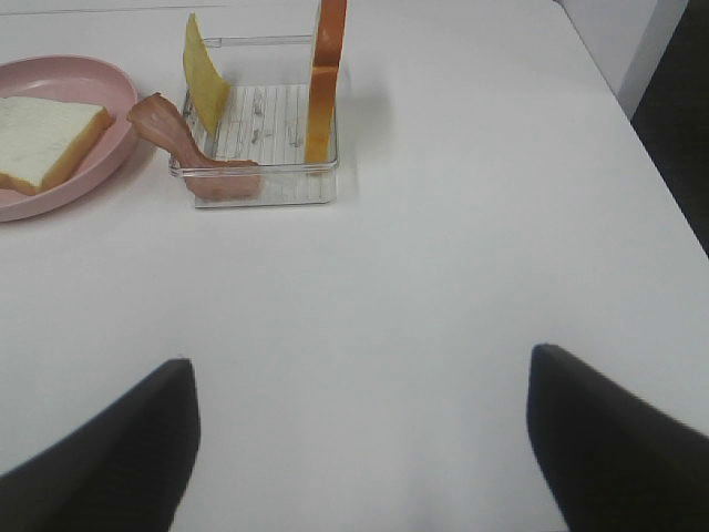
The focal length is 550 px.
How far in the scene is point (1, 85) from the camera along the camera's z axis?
0.54m

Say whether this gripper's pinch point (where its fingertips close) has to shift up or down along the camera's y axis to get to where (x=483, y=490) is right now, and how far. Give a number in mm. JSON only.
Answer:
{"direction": "down", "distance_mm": 110}

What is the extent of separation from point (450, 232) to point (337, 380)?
15.6 centimetres

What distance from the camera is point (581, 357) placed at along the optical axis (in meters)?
0.38

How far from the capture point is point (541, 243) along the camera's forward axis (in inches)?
17.25

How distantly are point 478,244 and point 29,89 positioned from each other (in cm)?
45.9

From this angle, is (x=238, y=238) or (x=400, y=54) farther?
(x=400, y=54)

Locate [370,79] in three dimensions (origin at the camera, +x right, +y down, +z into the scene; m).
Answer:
(0.016, -0.173, 0.576)

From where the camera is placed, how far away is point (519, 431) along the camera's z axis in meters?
0.34

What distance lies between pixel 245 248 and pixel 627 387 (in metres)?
0.29

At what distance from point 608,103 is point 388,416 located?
0.39 m

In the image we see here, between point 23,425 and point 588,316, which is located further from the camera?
point 588,316

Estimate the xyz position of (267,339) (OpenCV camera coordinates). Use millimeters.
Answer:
(-61, 65, 385)

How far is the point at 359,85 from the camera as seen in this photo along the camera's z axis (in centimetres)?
56.8

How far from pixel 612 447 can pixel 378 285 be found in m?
0.33

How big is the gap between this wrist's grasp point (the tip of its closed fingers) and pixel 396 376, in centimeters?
25.4

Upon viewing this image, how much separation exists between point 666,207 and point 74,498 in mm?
492

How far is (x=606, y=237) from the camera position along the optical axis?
44.1cm

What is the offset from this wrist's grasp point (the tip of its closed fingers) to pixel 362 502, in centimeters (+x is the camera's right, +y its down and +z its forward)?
(0.4, 11.5, 19.8)

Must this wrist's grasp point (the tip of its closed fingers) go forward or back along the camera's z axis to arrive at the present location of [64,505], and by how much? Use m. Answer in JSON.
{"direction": "back", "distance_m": 0.052}

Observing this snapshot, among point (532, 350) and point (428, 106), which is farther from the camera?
point (428, 106)

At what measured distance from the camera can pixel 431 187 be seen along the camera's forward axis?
47.7 centimetres

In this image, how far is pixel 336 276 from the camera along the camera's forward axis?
41.8 cm

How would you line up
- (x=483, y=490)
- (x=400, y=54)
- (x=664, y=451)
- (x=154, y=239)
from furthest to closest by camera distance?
(x=400, y=54)
(x=154, y=239)
(x=483, y=490)
(x=664, y=451)

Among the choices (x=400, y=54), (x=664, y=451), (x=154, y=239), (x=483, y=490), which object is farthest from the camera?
(x=400, y=54)

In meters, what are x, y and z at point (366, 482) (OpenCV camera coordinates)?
(0.006, 0.138, 0.326)

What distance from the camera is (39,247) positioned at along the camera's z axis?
437 mm
